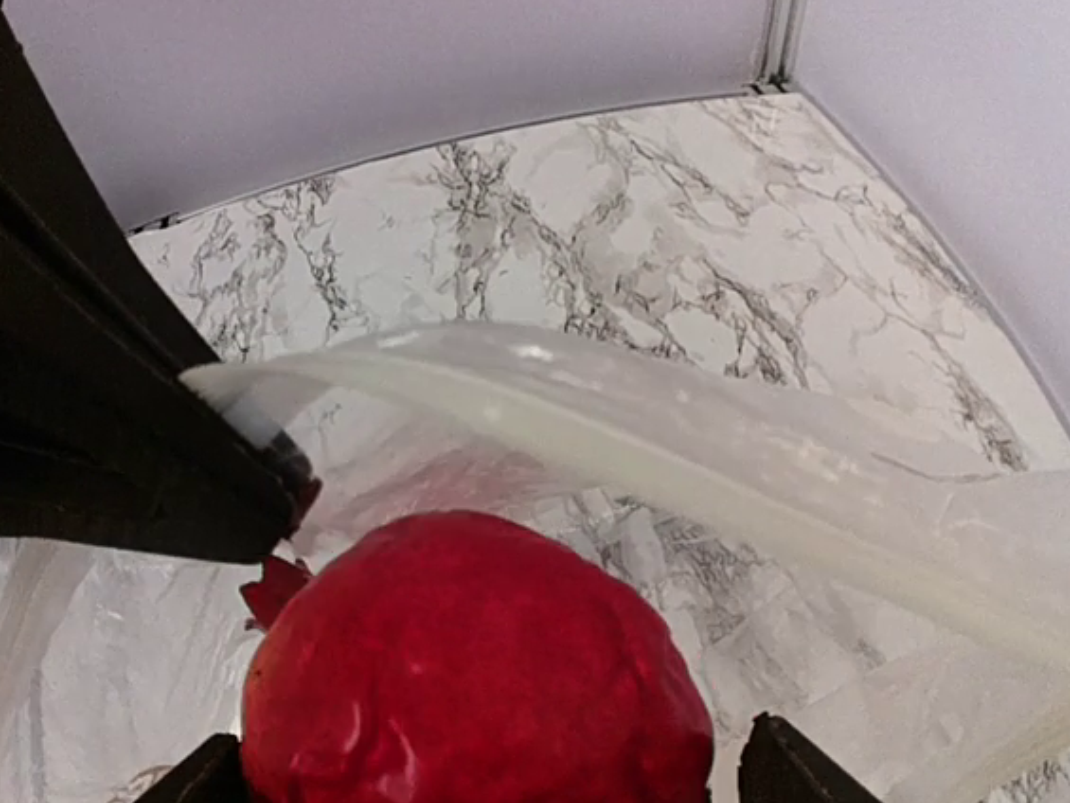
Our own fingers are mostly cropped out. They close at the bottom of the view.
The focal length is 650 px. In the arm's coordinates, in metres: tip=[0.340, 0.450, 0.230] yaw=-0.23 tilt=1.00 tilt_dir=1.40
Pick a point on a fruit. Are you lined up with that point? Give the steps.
Fruit: at (476, 722)
Where the gripper would land if lowered straight down: (492, 772)
Offset right in the picture ~ 0.001 m
Offset up in the picture ~ 0.004 m
Picture right, in the arm's axes = (cos(yaw), sin(yaw)) = (cos(-0.23), sin(-0.23)) = (0.974, -0.228)
Picture up, in the arm's axes = (-sin(yaw), cos(yaw)) = (0.228, 0.974)
Move = offset right * picture right + offset up * picture up = 0.001 * (0.974, -0.228) + 0.004 * (0.228, 0.974) = (0.002, 0.004) m
Target = tip + move = (0.340, 0.450) + (0.002, 0.004) = (0.342, 0.454) m
Length of the move = sqrt(0.002**2 + 0.004**2) = 0.004 m
Lined up (within 0.02 m)? 0.004 < 0.02, so yes
